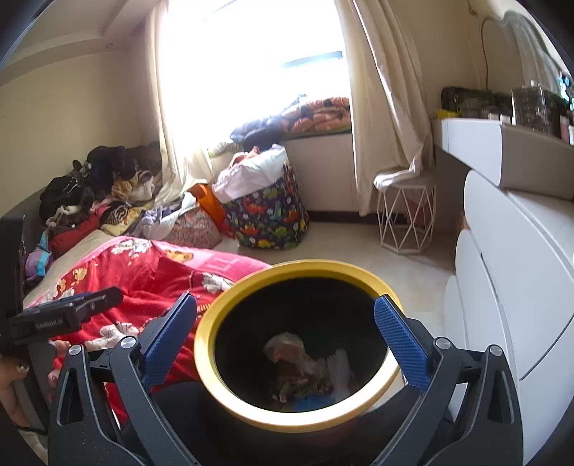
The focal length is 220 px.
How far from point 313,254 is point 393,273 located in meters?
0.498

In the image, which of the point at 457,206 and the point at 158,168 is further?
the point at 158,168

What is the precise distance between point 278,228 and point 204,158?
95.5 centimetres

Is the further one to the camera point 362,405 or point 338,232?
point 338,232

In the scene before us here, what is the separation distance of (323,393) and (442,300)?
76.0 cm

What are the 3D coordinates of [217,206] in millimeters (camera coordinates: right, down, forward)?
(-570, -243, 1788)

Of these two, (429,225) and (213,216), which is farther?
(213,216)

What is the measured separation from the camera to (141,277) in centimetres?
42.8

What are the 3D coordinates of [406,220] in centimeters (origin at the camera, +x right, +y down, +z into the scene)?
(77.4, -9.5, 126.3)

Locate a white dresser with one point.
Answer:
(512,286)

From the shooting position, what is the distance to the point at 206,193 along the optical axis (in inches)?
66.54

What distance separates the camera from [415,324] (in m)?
0.081

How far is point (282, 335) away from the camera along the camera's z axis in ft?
1.218

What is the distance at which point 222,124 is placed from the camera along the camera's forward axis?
6.054 feet

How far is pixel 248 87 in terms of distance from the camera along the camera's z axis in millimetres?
1729

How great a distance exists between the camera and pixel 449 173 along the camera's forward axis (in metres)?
0.973

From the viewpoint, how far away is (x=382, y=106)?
3.050 ft

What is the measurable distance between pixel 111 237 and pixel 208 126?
135.0 centimetres
